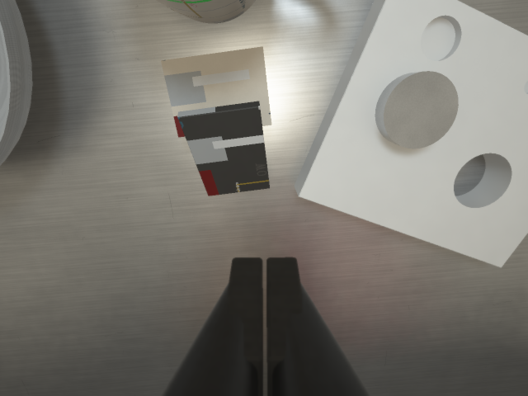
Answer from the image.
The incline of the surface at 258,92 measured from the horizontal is 0 deg.
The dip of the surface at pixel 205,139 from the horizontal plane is 31 deg.
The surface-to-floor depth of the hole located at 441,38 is 0.6 cm.
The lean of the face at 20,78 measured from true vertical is 6 deg.
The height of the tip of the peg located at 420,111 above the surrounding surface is 1.3 cm.
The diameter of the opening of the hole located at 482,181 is 4.1 cm.
